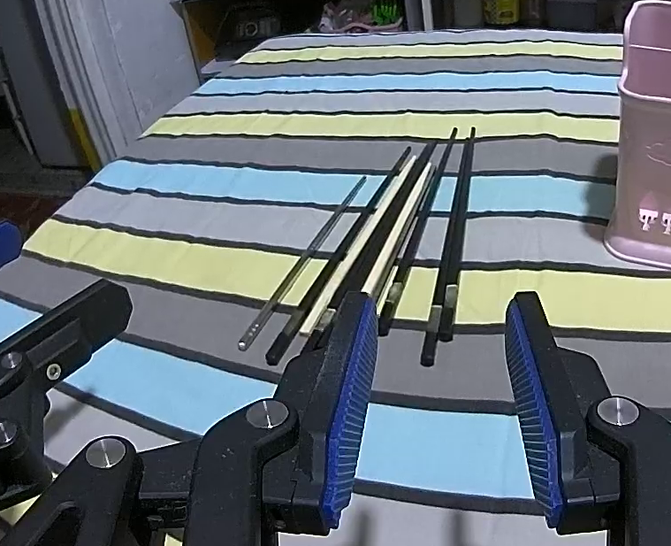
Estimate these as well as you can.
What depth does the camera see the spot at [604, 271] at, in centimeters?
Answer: around 29.8 cm
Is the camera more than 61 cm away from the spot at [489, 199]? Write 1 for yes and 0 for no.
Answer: 0
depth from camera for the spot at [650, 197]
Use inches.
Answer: around 10.7 in
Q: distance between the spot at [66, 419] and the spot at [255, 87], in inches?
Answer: around 18.2 in
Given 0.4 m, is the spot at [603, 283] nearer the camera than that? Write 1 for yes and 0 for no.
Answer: 1
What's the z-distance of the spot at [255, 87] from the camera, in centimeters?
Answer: around 63.2 cm
